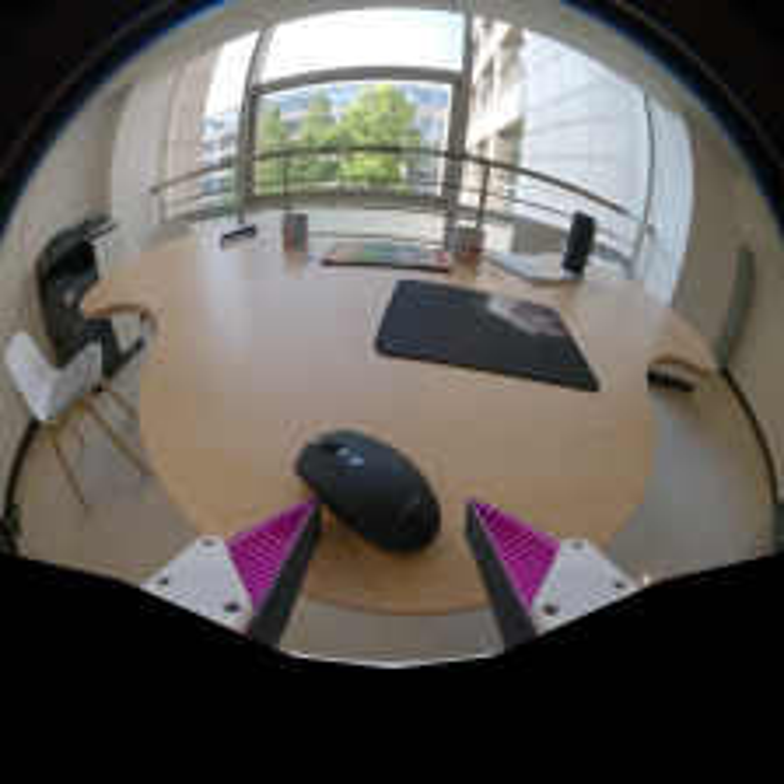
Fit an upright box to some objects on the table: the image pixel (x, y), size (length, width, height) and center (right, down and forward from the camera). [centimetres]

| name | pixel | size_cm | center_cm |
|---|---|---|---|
| black computer mouse | [365, 481] | [10.4, 5.3, 3.6] | [-1.5, 6.5, 19.4] |

